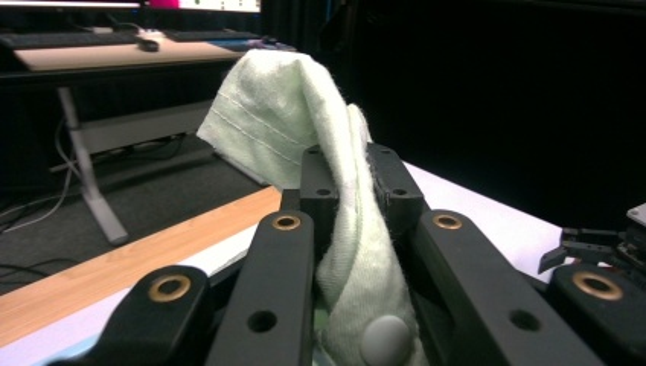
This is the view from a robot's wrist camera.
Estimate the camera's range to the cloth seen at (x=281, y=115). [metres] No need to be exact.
Approximately 0.12 m.
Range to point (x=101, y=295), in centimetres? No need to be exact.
Somewhere near 40 cm.
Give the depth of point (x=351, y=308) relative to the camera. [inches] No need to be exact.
3 in or so.
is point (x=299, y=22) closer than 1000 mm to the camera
No
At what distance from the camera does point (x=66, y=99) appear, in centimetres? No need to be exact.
Approximately 138 cm.
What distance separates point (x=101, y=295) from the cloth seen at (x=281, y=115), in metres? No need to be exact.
roughly 0.41 m
